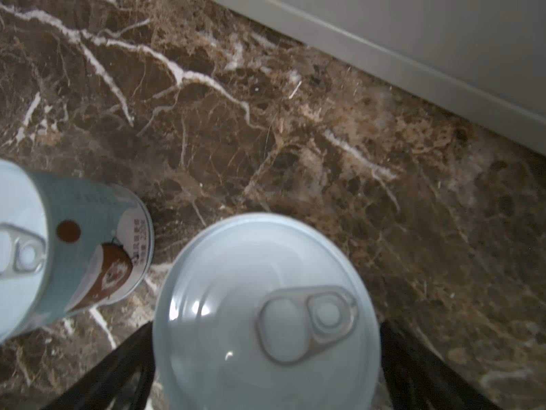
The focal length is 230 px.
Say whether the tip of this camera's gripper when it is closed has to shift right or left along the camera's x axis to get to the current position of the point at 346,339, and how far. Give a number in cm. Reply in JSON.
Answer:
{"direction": "right", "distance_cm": 2.5}

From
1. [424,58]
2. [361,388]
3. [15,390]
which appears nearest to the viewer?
[361,388]

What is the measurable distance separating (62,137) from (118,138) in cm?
4.7

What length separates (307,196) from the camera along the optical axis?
0.138 meters

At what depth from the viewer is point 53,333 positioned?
0.512 ft

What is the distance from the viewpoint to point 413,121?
0.133 metres

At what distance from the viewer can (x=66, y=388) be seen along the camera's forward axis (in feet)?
0.495

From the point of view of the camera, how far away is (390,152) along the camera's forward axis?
0.133m

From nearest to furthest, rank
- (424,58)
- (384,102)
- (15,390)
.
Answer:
(424,58) → (384,102) → (15,390)

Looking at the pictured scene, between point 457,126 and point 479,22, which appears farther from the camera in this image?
point 457,126

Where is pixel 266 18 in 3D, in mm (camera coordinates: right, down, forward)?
(-4, -111, 145)

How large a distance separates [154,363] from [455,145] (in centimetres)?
17.7

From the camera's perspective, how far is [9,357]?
159 millimetres

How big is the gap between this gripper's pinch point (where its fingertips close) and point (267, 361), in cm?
2.0

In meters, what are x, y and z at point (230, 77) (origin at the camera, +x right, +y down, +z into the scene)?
(-0.029, -0.080, 0.153)

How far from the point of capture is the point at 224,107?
151 mm

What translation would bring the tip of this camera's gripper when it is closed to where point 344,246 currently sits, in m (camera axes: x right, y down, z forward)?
(0.043, -0.027, 0.037)

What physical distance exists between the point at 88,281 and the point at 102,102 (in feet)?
0.410

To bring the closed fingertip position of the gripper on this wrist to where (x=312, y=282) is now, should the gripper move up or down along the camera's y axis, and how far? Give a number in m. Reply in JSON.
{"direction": "up", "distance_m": 0.026}

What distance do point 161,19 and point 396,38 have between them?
0.161 m

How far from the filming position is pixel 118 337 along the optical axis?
149 mm

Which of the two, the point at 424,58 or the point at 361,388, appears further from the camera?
the point at 424,58

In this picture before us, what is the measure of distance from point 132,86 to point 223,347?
0.174 meters

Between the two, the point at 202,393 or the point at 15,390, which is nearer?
the point at 202,393

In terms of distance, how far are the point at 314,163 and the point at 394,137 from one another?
1.88 inches

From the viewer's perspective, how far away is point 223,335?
7.8 cm

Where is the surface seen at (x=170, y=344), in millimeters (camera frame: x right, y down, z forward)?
(-36, 45, 80)
